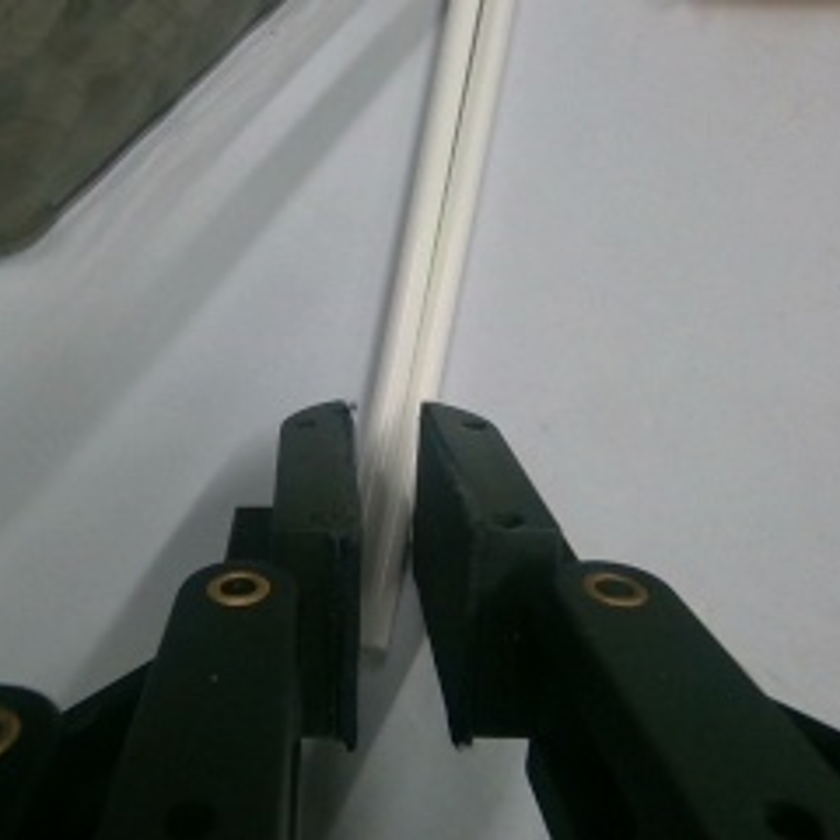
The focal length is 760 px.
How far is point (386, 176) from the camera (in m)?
0.146
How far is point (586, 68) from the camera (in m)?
0.168
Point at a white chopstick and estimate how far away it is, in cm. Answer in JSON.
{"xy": [453, 106], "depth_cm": 15.7}
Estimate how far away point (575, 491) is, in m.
0.118
